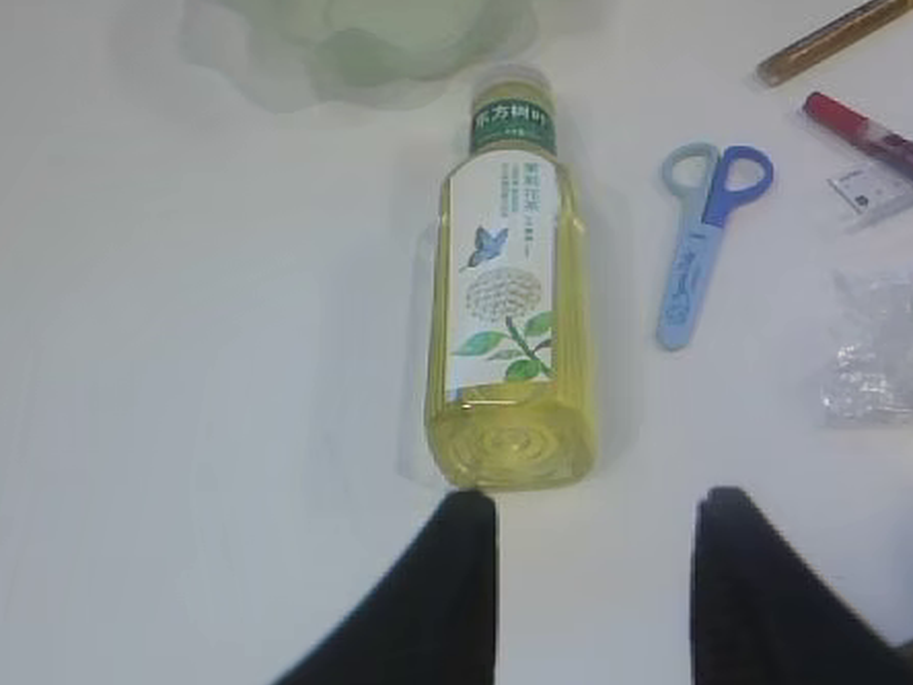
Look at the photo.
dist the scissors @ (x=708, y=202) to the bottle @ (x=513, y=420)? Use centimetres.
My estimate is 17.0cm.
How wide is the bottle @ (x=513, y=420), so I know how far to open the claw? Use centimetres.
roughly 6.1cm
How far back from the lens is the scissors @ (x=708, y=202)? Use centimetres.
It's about 47.6cm away.
